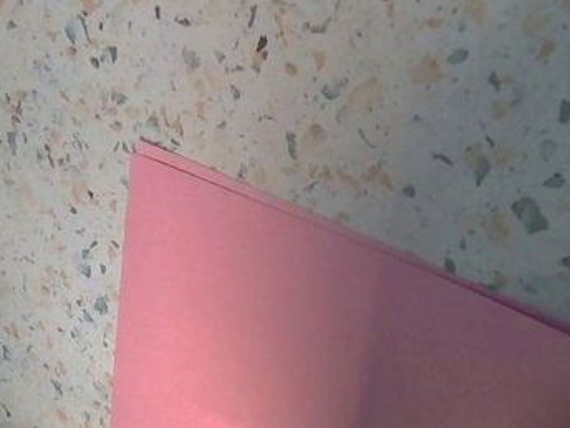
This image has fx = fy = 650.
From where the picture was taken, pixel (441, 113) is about 80 millimetres away.
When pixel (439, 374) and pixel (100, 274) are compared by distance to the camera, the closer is pixel (439, 374).
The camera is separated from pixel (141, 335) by 121 millimetres.
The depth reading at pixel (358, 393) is 94 millimetres.
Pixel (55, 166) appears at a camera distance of 128 millimetres.
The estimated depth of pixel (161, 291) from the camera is 116 millimetres.
